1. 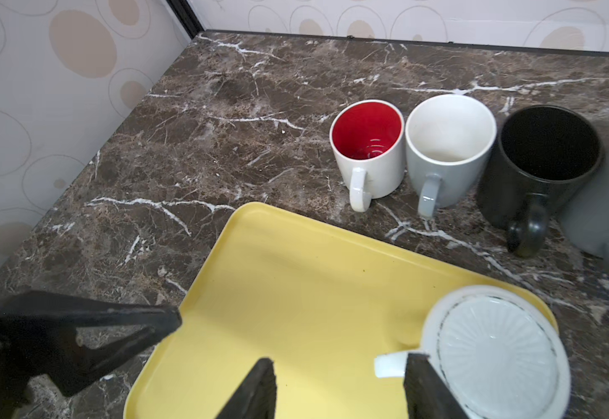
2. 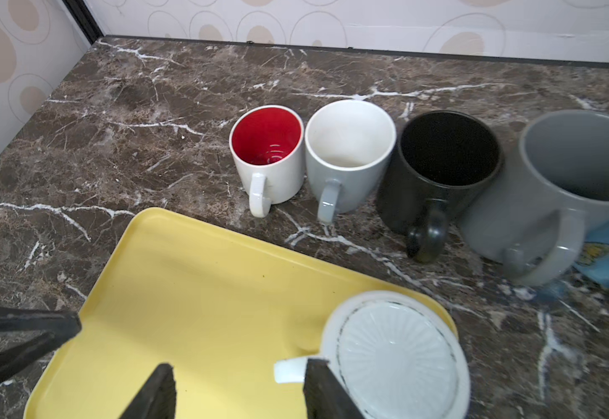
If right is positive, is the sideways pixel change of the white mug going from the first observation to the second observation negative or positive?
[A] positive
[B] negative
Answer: [B]
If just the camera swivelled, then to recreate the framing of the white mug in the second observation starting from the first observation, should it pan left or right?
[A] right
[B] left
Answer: [A]
